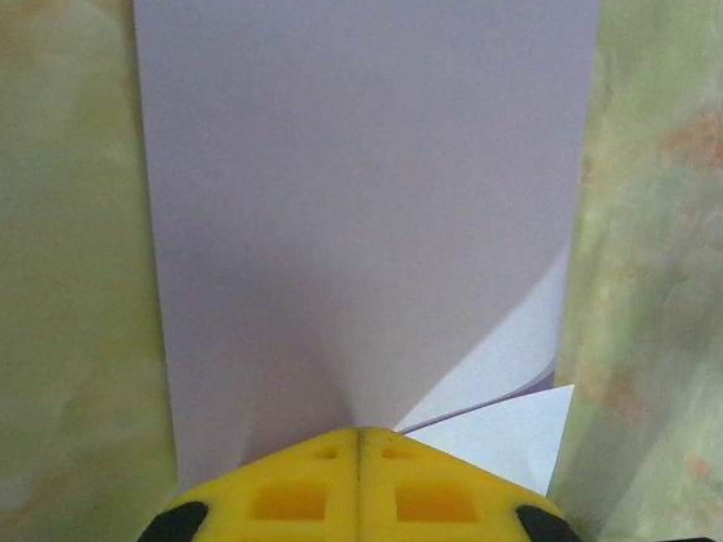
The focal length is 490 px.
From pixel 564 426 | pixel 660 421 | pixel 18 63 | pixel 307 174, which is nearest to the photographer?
pixel 18 63

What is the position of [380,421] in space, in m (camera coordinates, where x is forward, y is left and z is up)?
(0.099, -0.004, -0.030)

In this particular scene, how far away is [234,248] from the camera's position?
7.4cm

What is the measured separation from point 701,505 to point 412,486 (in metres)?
0.29

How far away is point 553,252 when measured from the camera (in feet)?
0.44

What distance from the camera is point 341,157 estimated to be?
84mm

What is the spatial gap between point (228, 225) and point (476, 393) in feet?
0.25

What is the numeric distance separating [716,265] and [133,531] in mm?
259

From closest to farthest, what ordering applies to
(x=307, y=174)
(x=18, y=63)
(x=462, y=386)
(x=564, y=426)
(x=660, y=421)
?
(x=18, y=63)
(x=307, y=174)
(x=462, y=386)
(x=564, y=426)
(x=660, y=421)

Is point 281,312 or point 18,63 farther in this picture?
point 281,312

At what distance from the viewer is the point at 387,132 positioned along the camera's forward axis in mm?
90

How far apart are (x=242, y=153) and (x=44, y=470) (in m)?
0.05

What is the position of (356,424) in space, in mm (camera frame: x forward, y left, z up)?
(96, 1, -30)

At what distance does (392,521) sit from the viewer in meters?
0.06

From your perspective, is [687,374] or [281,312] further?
[687,374]

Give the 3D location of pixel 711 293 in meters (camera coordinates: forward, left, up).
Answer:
(0.232, -0.165, -0.011)

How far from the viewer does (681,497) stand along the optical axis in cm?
24.9

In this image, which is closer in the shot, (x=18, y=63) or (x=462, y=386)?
(x=18, y=63)

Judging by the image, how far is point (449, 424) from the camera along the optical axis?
114 mm

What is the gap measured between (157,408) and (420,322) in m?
0.05

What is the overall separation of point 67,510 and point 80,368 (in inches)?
0.76

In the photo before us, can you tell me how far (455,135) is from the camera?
102 mm

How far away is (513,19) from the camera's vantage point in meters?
0.11
